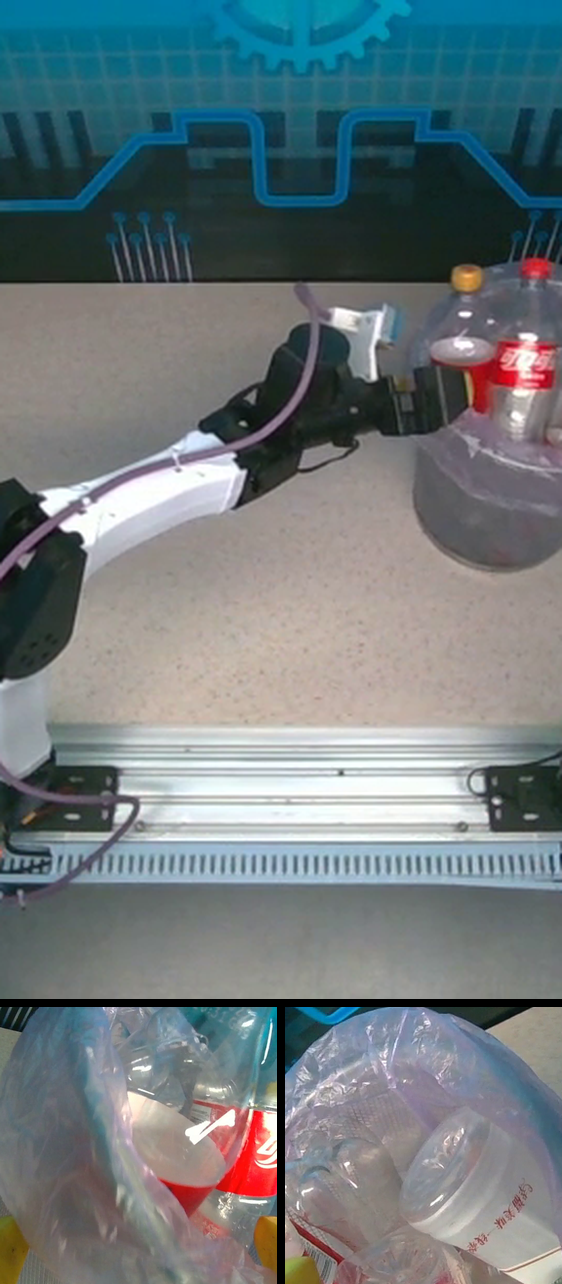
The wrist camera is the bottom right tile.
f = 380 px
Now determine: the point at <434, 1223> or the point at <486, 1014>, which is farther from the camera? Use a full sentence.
In terms of distance to the camera, between the point at <434, 1223> and the point at <486, 1014> the larger belongs to the point at <486, 1014>.
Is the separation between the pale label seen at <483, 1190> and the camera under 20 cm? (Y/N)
Y
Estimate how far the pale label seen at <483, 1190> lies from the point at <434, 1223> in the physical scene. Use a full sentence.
Between the point at <434, 1223> and the pale label seen at <483, 1190>, the distance is 1.9 cm.
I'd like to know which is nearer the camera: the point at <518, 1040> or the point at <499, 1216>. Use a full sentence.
Of the point at <518, 1040> and the point at <499, 1216>, the shallower in depth is the point at <499, 1216>.
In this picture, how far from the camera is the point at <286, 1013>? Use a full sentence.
Measured from the camera, the point at <286, 1013> is 59.4 cm away.
